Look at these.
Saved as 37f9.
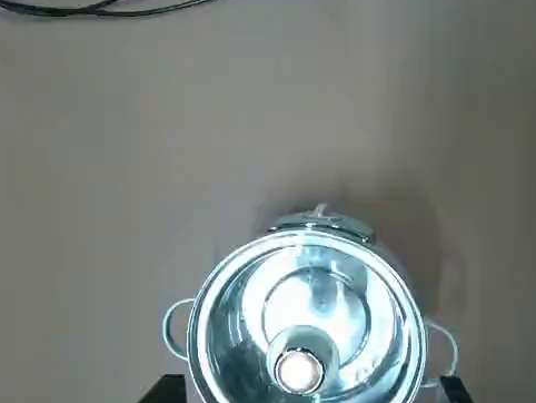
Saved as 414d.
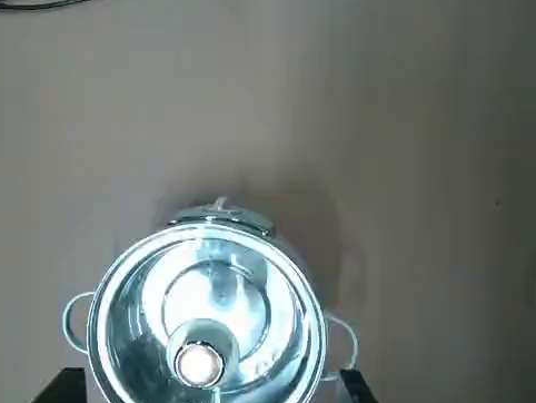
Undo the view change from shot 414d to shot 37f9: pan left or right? right
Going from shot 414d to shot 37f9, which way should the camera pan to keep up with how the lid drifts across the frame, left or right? right
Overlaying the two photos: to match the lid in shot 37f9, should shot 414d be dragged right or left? right
